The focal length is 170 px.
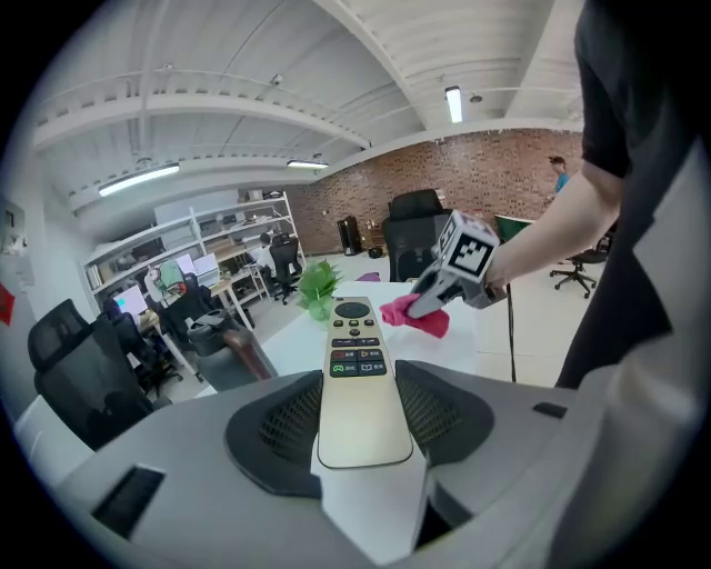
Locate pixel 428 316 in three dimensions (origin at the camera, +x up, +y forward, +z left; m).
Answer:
(-0.067, 0.303, -0.134)

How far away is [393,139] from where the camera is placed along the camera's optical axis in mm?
3604

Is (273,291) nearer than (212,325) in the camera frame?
No

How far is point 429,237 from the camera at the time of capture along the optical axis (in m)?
1.06

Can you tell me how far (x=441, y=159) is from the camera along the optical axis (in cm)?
309.4

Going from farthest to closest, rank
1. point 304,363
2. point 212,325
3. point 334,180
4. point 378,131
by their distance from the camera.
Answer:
point 334,180 > point 378,131 > point 304,363 > point 212,325

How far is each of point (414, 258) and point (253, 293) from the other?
295.0 cm

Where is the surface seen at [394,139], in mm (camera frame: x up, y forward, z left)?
(3512, 3373, -914)

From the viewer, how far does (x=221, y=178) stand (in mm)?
2562

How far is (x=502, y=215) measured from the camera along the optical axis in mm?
2897

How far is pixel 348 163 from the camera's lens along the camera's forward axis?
410.5 cm

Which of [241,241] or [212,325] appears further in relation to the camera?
[241,241]

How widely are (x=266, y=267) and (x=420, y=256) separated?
7.721ft

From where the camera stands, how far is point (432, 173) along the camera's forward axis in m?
3.33

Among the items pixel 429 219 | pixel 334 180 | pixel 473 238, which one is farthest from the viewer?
pixel 334 180

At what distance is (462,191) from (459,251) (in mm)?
4192

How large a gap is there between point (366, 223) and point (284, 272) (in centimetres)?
299.1

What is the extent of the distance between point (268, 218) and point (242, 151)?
1.46 m

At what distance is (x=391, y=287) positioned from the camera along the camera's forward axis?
71.7 cm

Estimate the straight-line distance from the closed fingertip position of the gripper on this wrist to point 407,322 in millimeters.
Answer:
215

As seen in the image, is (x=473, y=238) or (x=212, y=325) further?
(x=212, y=325)

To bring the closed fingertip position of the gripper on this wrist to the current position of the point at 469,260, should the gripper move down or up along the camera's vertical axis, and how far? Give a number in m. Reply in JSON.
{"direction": "up", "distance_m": 0.082}

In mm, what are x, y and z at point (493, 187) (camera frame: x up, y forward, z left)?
(2049, 2773, -2955)

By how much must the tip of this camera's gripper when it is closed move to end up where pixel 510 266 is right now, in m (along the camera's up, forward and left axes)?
(0.076, 0.094, -0.225)

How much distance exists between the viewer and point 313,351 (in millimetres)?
445

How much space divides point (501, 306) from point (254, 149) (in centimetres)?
481.6

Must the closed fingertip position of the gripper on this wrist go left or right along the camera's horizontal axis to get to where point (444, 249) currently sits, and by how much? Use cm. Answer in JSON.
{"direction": "right", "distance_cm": 11.6}
